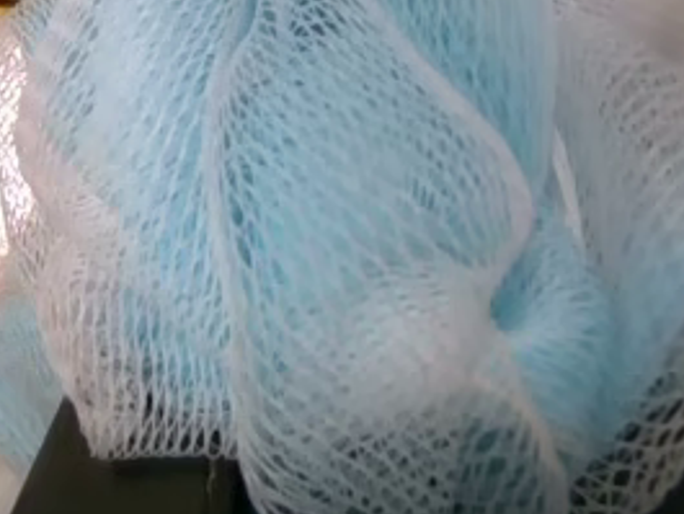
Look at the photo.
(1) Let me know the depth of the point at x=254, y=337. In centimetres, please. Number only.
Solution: 7.0
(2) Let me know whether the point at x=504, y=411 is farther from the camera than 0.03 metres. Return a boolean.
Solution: true
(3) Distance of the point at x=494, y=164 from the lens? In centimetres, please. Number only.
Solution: 7.2
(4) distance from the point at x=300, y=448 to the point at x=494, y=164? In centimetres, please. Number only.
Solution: 2.9
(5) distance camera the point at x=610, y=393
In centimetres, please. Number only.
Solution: 7.5
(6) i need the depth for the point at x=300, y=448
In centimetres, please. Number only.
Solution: 7.0
